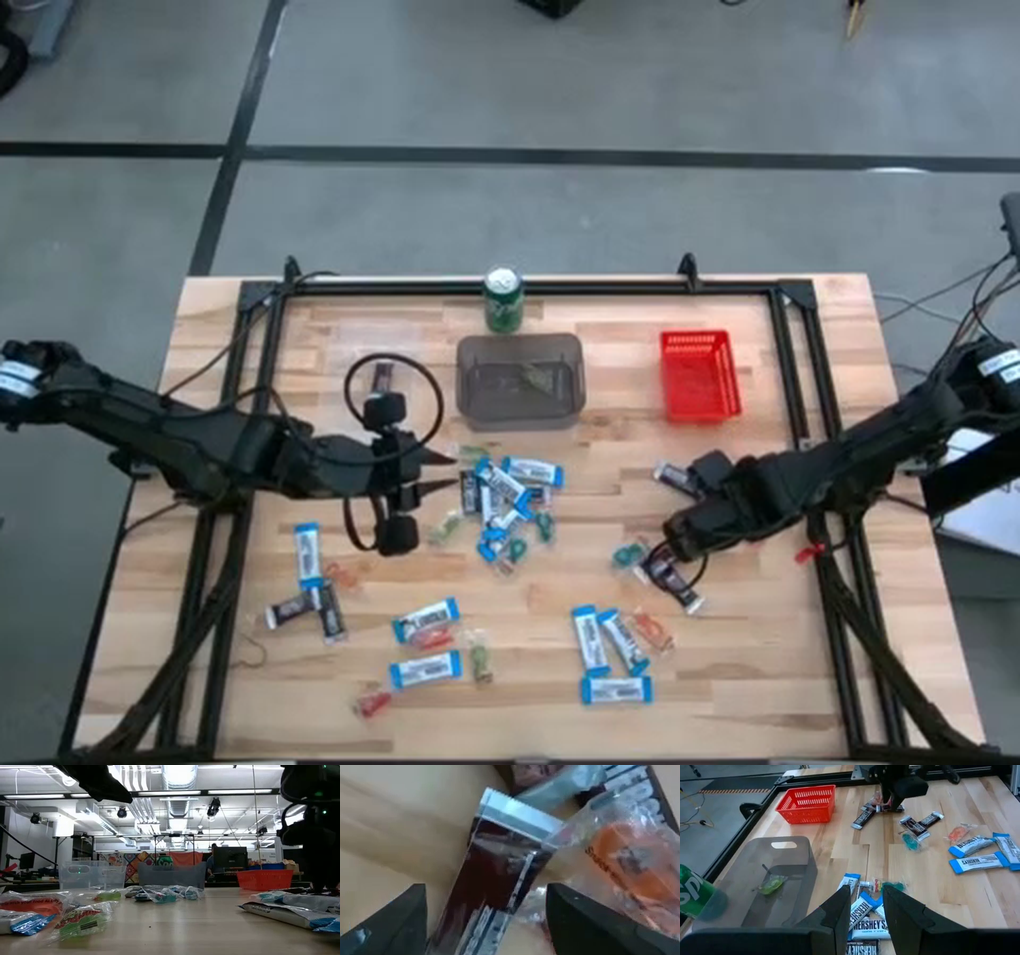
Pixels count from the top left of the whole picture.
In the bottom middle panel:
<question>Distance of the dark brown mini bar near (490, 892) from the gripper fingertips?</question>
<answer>roughly 0.003 metres</answer>
